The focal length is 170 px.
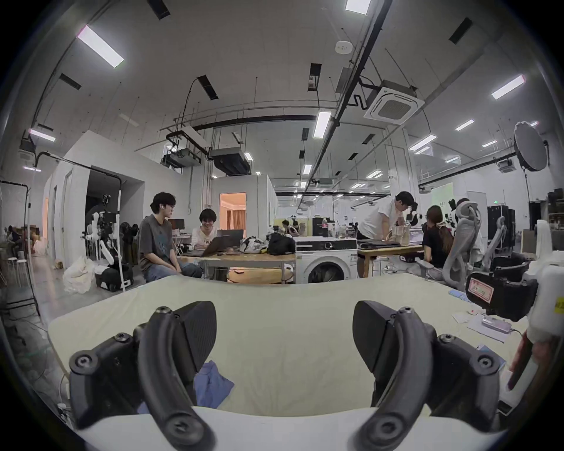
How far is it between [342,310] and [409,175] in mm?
7080

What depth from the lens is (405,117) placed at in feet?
7.958

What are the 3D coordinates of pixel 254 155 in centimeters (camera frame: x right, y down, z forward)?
(-145.2, -366.1, 815.0)

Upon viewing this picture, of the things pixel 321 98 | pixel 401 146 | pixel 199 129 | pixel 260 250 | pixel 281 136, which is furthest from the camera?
pixel 281 136

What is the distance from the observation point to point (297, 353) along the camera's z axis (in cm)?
41.6

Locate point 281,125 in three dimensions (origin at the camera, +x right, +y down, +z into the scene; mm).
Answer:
(-38, -4172, 6170)

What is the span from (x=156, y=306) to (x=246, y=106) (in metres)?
6.035

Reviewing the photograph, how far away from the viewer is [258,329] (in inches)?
21.94

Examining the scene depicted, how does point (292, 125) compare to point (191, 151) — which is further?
point (292, 125)

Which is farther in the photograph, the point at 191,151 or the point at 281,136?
the point at 281,136

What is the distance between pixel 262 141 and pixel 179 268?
7252 mm

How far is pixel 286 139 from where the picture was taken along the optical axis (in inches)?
281.54

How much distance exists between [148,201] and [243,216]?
11.767 ft

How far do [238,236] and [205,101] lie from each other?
5.479 m

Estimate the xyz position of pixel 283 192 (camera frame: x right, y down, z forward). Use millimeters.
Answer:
(60, -1747, 8656)

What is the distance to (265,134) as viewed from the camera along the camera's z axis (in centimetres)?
666.9

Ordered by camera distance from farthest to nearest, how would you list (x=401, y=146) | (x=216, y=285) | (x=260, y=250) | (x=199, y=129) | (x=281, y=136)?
(x=281, y=136)
(x=401, y=146)
(x=199, y=129)
(x=260, y=250)
(x=216, y=285)

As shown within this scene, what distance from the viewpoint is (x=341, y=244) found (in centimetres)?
145.1

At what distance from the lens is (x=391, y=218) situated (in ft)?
5.880

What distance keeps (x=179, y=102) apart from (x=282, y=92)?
3.481 meters

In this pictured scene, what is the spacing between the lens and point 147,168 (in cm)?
369.3

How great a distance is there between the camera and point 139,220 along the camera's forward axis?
360.8 cm

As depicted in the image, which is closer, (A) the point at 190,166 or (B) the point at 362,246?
(B) the point at 362,246
